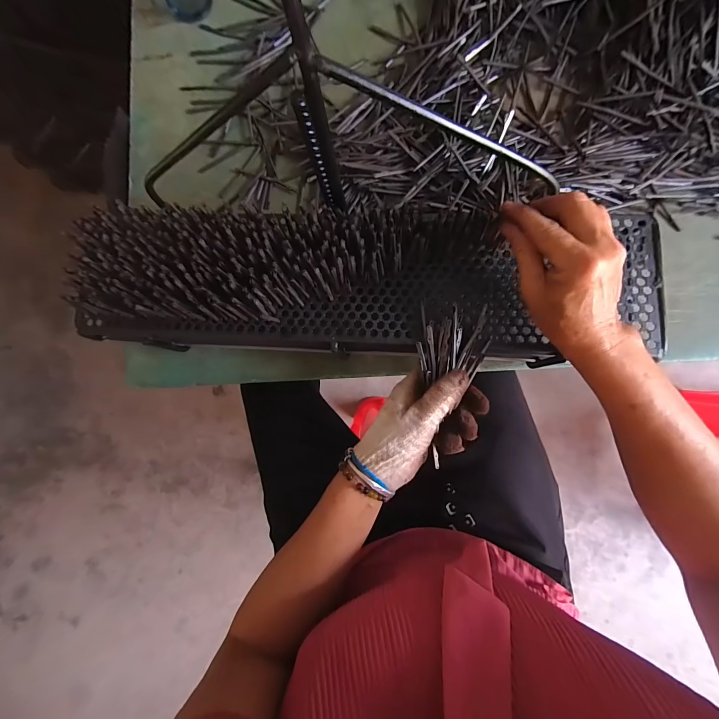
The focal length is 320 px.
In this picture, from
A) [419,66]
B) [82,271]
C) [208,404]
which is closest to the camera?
[82,271]

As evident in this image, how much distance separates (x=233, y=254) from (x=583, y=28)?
52.2 centimetres

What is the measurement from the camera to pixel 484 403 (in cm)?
30.5

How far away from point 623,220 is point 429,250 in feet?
0.64

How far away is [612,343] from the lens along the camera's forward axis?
0.25m

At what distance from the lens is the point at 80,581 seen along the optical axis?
1.02 metres

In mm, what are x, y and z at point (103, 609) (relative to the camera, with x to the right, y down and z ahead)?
(-855, 833, 1079)

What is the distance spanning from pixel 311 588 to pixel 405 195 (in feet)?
1.46

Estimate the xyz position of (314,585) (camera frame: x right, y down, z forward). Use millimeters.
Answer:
(-40, 201, 288)

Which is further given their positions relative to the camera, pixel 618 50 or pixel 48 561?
pixel 48 561

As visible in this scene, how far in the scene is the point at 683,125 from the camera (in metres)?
0.38

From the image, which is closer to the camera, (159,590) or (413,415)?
(413,415)

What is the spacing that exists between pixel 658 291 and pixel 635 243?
52mm

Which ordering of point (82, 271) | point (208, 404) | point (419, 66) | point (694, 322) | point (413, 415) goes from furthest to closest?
point (208, 404), point (419, 66), point (694, 322), point (82, 271), point (413, 415)

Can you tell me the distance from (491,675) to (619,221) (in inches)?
15.62

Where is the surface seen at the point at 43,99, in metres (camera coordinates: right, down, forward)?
(-0.796, -0.655, 0.814)

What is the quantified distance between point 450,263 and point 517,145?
19.8 centimetres

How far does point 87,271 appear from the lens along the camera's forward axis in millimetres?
327

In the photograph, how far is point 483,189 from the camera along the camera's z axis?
1.265 feet

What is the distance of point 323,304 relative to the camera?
335 mm

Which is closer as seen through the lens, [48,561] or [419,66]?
[419,66]

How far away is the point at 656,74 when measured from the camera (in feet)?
1.28

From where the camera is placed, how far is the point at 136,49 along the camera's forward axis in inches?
19.14
